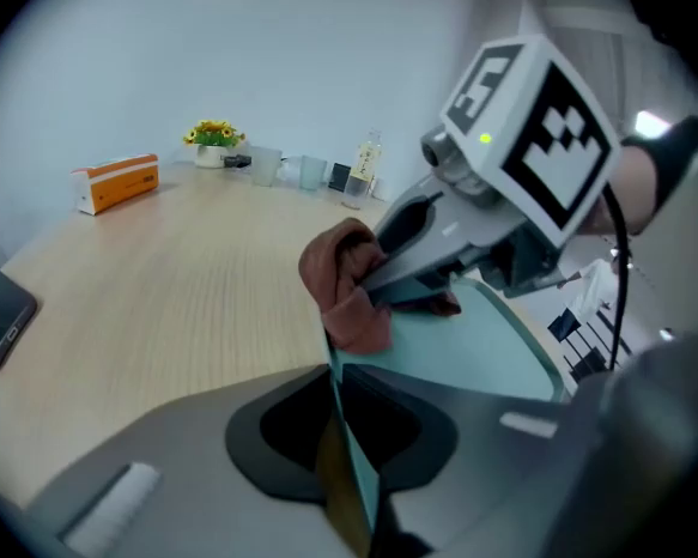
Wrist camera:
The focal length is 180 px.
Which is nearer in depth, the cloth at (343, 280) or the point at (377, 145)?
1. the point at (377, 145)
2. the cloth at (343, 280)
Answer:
2. the cloth at (343, 280)
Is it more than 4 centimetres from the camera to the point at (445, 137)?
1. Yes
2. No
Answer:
1. Yes
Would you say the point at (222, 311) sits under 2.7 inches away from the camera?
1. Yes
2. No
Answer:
2. No
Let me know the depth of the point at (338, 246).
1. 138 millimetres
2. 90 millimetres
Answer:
1. 138 millimetres
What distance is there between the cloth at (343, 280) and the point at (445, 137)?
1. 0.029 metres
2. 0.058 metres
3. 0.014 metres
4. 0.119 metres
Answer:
4. 0.119 metres
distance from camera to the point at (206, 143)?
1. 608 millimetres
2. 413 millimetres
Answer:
2. 413 millimetres
